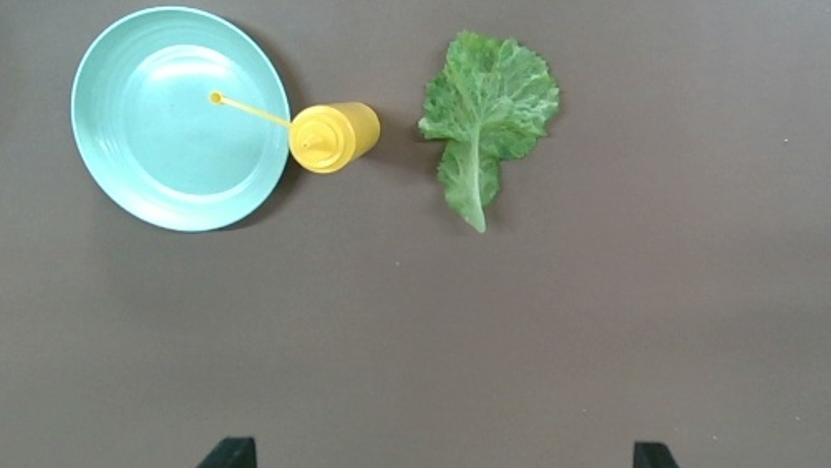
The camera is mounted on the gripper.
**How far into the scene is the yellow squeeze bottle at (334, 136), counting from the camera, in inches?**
Approximately 17.6 in

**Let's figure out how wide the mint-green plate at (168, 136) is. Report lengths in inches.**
Approximately 6.5 in

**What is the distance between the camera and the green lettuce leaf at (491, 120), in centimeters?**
Approximately 57.0 cm

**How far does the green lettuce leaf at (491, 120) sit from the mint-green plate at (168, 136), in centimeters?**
Approximately 30.2 cm

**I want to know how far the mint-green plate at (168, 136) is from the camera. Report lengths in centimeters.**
Approximately 59.4 cm

